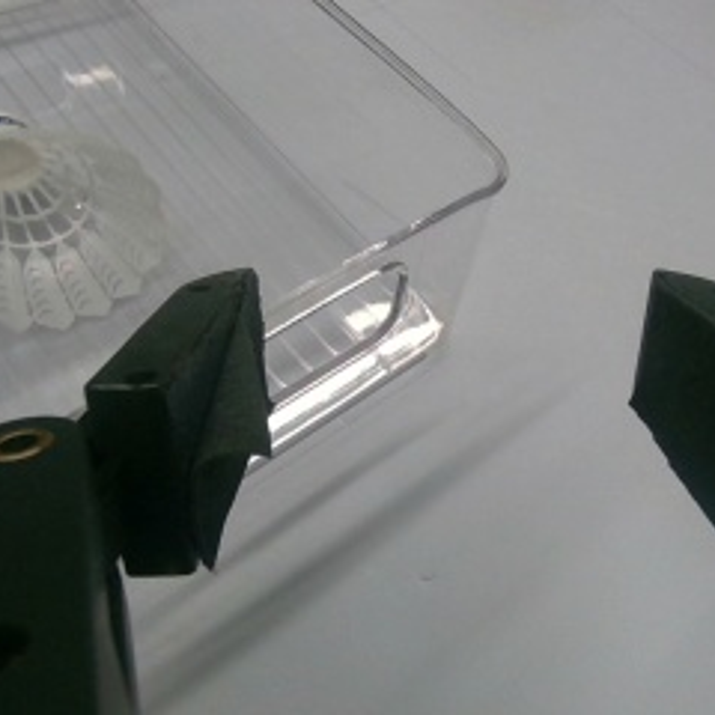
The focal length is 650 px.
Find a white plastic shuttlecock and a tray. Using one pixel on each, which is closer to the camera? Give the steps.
White plastic shuttlecock: at (40, 207), depth ≈ 22.4 cm
Tray: at (326, 171), depth ≈ 26.2 cm
Compare the depths: 22.4 < 26.2
Answer: white plastic shuttlecock
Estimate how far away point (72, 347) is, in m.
0.20
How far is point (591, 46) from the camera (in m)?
0.34
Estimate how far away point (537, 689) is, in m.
0.17
